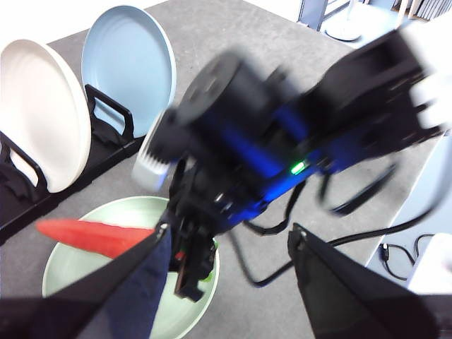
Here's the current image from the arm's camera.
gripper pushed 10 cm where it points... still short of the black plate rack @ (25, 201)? yes
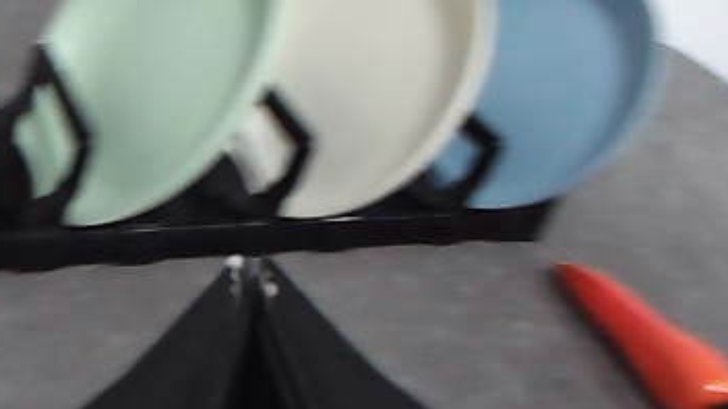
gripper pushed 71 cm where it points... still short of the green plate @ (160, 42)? no
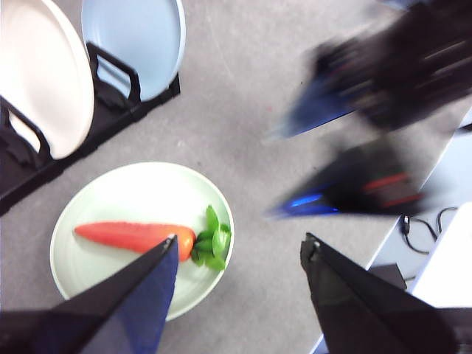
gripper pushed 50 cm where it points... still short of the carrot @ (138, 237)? no
